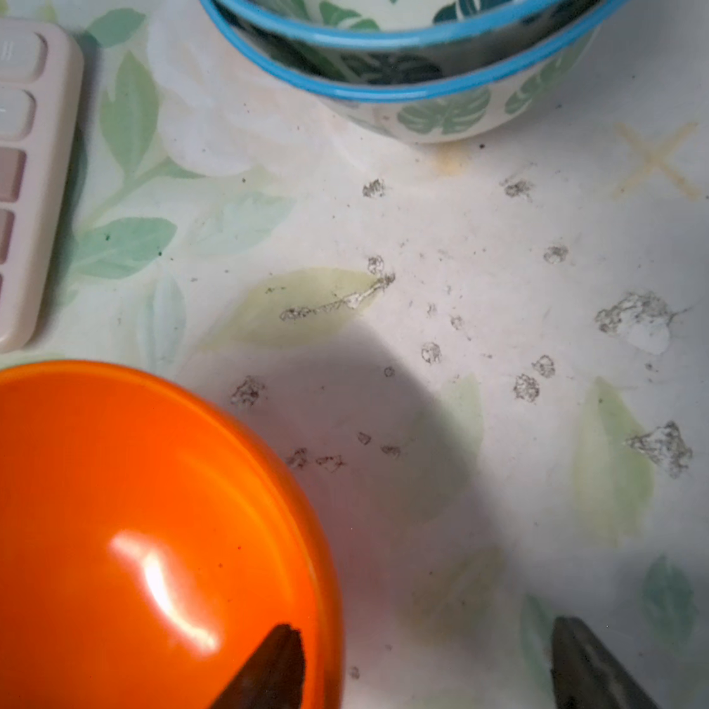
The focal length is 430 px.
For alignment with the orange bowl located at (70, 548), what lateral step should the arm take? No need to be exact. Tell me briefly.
4 in to the left, approximately.
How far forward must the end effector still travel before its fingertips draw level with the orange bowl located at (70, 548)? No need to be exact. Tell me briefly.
1 in in the pointing direction.
